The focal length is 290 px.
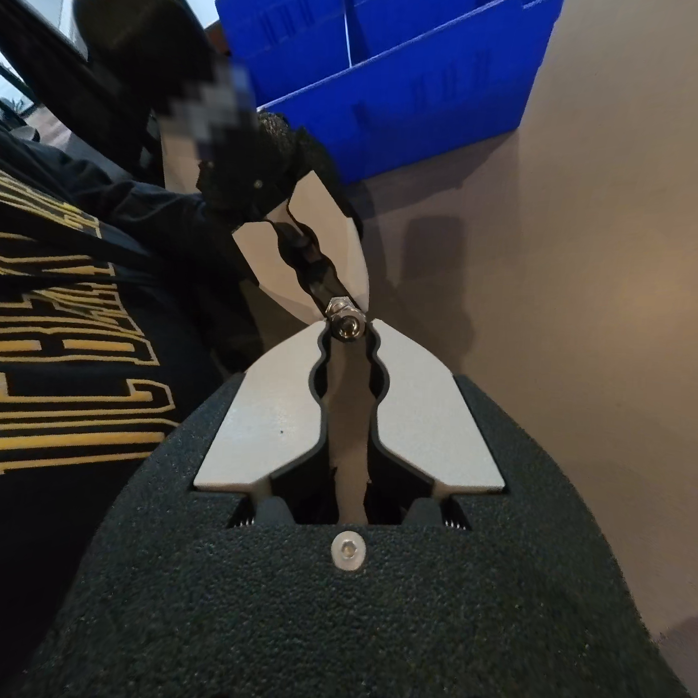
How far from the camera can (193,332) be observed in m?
0.24

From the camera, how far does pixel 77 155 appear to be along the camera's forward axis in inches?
39.76

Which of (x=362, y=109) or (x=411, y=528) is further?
(x=362, y=109)

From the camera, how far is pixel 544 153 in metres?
0.26

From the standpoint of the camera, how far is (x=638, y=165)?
22.9cm

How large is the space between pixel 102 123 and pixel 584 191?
1.10 m

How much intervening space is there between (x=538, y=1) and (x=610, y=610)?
0.30m

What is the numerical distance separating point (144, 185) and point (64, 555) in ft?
1.03

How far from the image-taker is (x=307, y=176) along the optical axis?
0.18 metres

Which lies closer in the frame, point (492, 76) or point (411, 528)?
point (411, 528)

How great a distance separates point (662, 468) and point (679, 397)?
4.5 centimetres

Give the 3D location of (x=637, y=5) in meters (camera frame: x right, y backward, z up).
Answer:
(0.270, -0.274, 0.321)

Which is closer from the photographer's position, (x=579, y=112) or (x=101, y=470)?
(x=101, y=470)

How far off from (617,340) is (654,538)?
0.386ft

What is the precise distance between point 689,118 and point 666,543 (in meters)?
0.31

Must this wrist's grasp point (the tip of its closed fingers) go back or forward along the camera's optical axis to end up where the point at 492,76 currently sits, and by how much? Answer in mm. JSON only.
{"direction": "forward", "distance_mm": 81}

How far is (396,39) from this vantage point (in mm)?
345

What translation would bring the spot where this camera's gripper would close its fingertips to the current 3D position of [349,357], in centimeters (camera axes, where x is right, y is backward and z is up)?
(0.1, -11.4, -1.8)

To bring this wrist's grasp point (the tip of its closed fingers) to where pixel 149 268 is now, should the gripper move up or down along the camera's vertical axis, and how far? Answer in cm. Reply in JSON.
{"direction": "up", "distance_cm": 5.7}

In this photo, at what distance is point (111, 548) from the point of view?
0.172 ft

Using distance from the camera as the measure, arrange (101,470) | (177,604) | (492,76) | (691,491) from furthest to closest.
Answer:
(492,76) > (691,491) > (101,470) > (177,604)

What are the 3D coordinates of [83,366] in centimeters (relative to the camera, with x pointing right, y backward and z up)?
(-14.2, -15.6, -1.0)

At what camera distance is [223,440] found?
0.235 ft

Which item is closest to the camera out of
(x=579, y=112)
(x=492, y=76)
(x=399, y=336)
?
(x=399, y=336)

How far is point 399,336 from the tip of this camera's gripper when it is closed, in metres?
0.04

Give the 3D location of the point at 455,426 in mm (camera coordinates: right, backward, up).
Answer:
(27, -75, -20)

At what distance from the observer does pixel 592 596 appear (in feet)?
0.15
